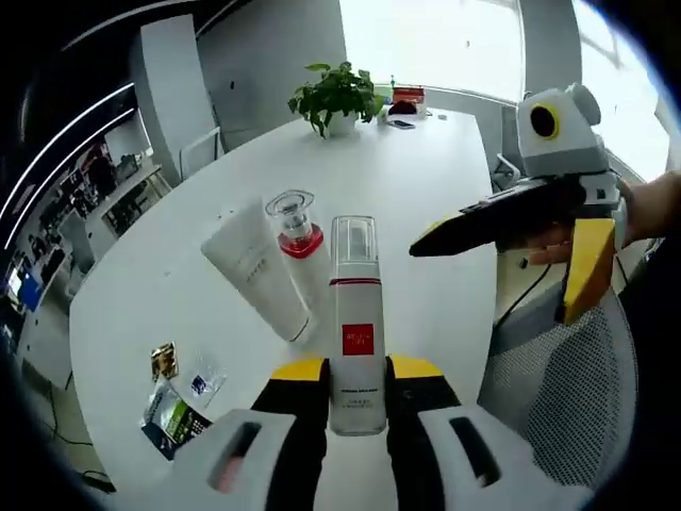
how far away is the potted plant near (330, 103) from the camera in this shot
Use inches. 28.1 inches.
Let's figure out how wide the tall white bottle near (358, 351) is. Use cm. roughly 2.4 centimeters
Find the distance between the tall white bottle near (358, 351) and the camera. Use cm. Looks like 9.7 centimeters.
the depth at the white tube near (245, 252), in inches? It's about 6.1 inches away.
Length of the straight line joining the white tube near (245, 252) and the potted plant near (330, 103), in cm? I get 79.6 centimeters.
